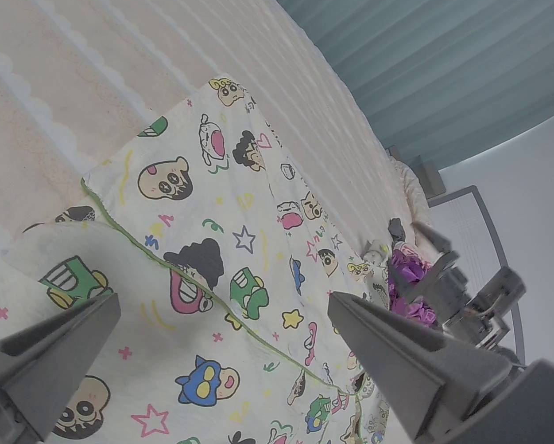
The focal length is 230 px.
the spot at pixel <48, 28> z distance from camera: 9 centimeters
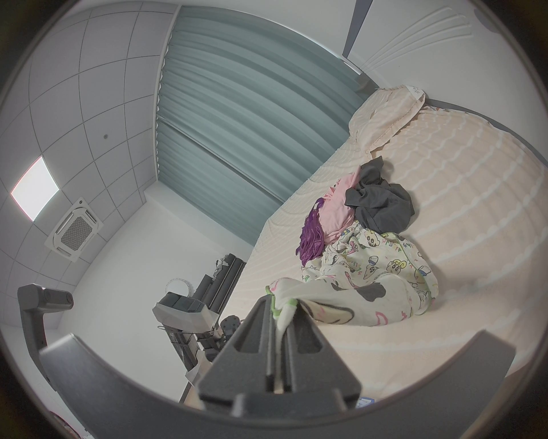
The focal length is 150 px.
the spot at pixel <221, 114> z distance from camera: 150 centimeters
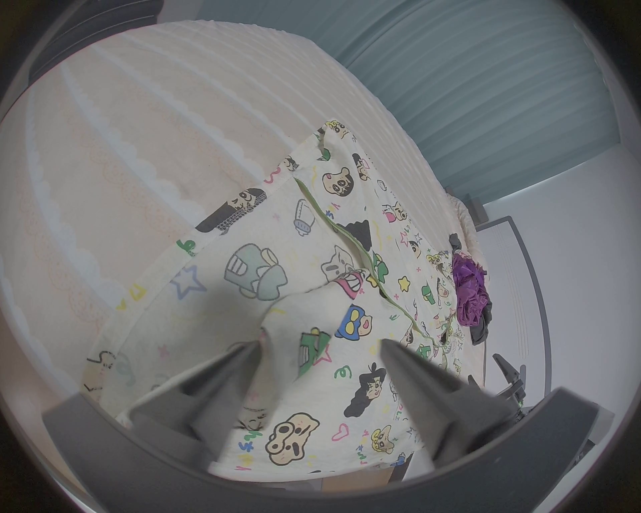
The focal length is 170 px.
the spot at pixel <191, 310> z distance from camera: 9 centimeters
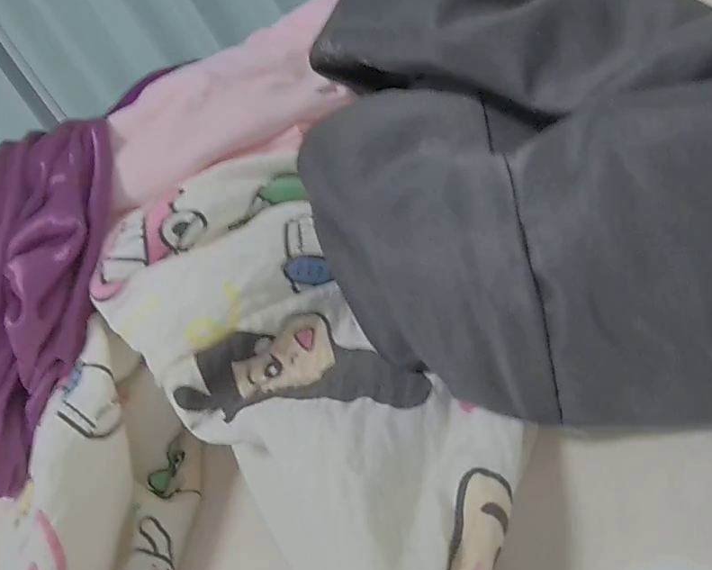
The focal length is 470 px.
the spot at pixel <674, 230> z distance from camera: 8 centimeters
